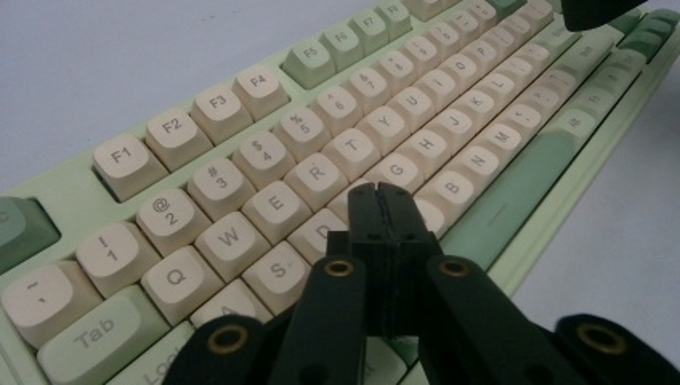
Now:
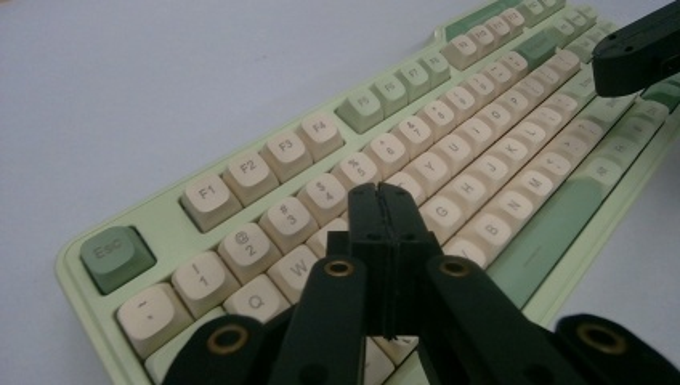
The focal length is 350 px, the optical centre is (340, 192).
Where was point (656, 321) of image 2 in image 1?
[632, 280]
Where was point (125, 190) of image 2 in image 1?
[46, 163]
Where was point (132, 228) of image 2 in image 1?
[33, 200]
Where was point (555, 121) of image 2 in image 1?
[525, 71]
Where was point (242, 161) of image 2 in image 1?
[166, 120]
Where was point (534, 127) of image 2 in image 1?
[503, 78]
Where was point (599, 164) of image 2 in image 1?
[571, 116]
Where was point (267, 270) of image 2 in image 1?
[194, 241]
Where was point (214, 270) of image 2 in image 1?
[125, 242]
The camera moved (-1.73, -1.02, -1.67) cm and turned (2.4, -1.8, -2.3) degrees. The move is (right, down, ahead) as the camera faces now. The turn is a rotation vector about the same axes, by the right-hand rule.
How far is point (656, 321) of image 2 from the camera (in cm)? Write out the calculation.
Same point in image 1: (632, 280)
Lens distortion: small
With the camera's turn undone = (632, 280) rotated by (-2.4, 1.8, 2.3) degrees = (651, 311)
Shift in y = 311 - 321 = -10 px
Pixels from centre = 311 - 192 = 119 px
Depth = (focal length · move down - pixels from centre · move ahead) / shift = (350 · (-1.02) - 119 · (-1.67)) / (-10) = (-357 - (-198.73)) / (-10) = -158.27 / (-10) = 15.8 cm
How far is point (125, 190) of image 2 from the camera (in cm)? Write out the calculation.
Same point in image 1: (46, 163)
Lens distortion: small
With the camera's turn undone = (46, 163) rotated by (-2.4, 1.8, 2.3) degrees = (66, 167)
Shift in x = 66 - 125 = -59 px
Pixels from centre = 66 - 340 = -274 px
Depth = (focal length · move right - pixels from centre · move ahead) / shift = (350 · (-1.73) - (-274) · (-1.67)) / (-59) = (-605.5 - 457.58) / (-59) = -1063.08 / (-59) = 18.0 cm
